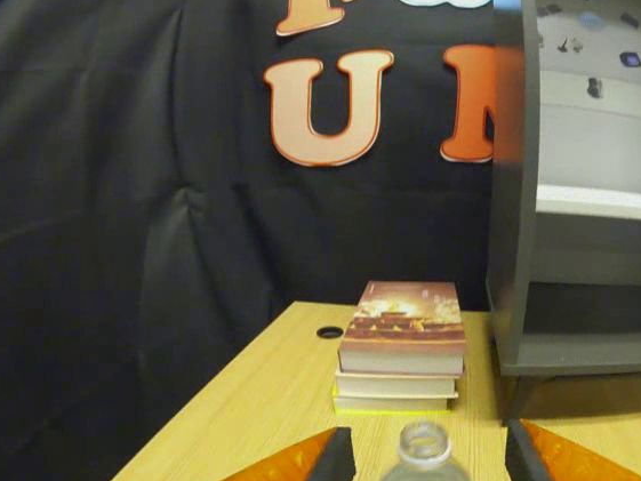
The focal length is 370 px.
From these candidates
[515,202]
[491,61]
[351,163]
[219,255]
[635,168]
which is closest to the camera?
[515,202]

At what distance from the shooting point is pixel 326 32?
2.567ft

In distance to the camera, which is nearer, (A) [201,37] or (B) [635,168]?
(B) [635,168]

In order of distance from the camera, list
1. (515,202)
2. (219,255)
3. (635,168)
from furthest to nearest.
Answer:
(219,255)
(635,168)
(515,202)

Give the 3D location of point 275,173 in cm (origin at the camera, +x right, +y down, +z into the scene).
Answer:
(-12.0, -19.3, 92.0)

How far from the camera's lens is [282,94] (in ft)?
2.795

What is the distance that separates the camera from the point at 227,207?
97.3cm

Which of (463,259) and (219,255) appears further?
(219,255)

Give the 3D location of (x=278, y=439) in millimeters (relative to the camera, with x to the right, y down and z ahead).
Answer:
(-78, 303, 434)

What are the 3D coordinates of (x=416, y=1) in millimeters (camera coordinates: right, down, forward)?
(172, -665, 688)

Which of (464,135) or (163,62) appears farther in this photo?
(163,62)

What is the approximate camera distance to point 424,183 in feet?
2.508

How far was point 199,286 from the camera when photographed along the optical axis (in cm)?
96.0

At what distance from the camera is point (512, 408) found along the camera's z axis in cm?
37.6

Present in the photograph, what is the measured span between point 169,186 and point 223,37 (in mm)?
491

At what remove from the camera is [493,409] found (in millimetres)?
428

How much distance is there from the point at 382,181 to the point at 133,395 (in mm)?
841

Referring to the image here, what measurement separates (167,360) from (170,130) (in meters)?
0.659

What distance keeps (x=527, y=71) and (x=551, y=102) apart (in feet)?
0.959

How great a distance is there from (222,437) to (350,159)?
0.679 m

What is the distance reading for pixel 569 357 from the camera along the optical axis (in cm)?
32.3

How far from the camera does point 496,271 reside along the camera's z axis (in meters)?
0.482

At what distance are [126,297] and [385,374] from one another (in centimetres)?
64.4
